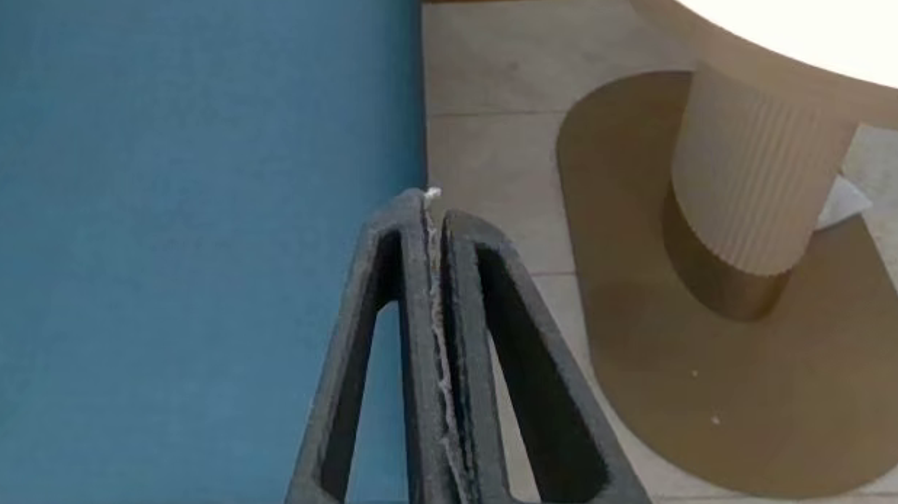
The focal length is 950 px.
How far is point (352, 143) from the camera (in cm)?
78.2
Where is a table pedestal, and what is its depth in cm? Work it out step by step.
Location: (754, 346)
Edges: (586, 310), (881, 260)
Apparent size = sqrt((881 - 586)**2 + (310 - 260)**2) = 299 px
Real size ~ 39.5 cm
Depth = focal length * real size / apparent size = 950 * 39.5 / 299 = 125.5 cm
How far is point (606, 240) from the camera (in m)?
1.290
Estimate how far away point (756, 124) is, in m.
0.985
